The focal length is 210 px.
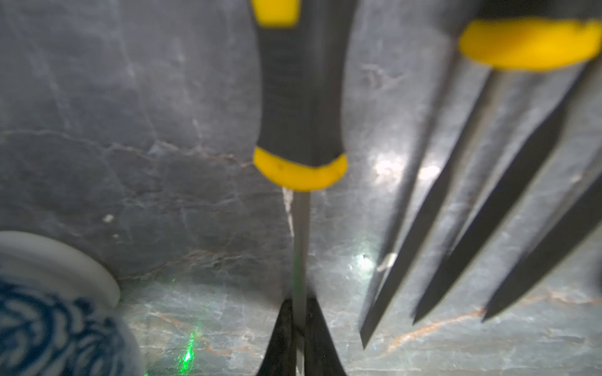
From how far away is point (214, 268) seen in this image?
0.267ft

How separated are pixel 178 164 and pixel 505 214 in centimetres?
9.5

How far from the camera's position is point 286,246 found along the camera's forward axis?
0.075 meters

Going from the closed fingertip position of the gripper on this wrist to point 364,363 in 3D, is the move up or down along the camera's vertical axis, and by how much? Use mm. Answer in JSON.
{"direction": "down", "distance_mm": 49}

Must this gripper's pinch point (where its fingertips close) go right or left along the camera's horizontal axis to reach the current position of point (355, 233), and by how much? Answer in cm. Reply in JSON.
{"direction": "right", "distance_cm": 1.9}

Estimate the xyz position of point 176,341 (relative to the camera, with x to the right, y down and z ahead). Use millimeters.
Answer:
(-68, 79, 117)

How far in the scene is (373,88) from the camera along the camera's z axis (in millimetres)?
47

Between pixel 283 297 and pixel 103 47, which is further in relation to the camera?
pixel 283 297

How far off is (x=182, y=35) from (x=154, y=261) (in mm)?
73

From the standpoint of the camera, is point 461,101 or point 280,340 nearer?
point 461,101

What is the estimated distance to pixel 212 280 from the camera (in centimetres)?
8.6

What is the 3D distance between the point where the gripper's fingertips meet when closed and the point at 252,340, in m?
0.041

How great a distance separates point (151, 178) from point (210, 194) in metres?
0.016

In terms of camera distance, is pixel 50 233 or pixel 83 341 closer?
pixel 83 341

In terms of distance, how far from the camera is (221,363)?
134 mm

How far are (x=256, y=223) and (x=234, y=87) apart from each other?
38 millimetres

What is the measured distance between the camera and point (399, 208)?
6.4 cm

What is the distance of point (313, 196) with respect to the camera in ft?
0.206

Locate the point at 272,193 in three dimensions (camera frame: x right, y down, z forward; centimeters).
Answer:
(-0.8, 0.1, 6.2)

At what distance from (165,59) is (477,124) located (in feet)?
0.235

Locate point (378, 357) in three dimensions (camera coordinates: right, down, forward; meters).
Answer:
(0.047, 0.093, 0.124)

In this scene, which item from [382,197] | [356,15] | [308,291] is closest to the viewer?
[356,15]

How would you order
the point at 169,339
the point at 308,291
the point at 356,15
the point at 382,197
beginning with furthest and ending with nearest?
1. the point at 169,339
2. the point at 308,291
3. the point at 382,197
4. the point at 356,15

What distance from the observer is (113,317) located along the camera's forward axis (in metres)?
0.064

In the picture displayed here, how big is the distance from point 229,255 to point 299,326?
45 mm

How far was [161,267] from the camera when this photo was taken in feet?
0.269

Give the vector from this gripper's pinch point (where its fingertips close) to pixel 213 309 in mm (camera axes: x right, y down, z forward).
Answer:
(-40, 1, 2)
